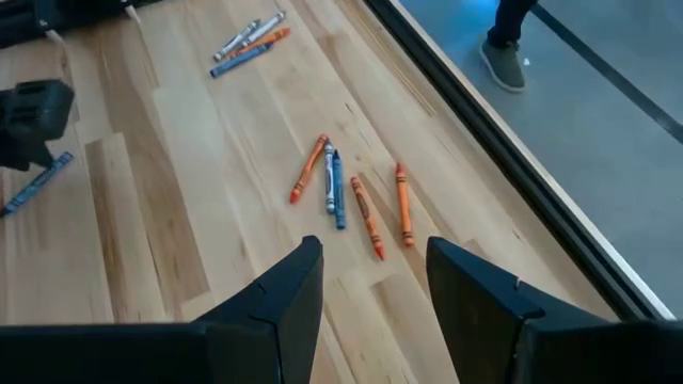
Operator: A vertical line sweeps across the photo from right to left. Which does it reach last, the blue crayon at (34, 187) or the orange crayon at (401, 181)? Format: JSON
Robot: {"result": "the blue crayon"}
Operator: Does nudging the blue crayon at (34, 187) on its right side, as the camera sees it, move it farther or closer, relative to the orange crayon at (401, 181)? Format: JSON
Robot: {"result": "farther"}
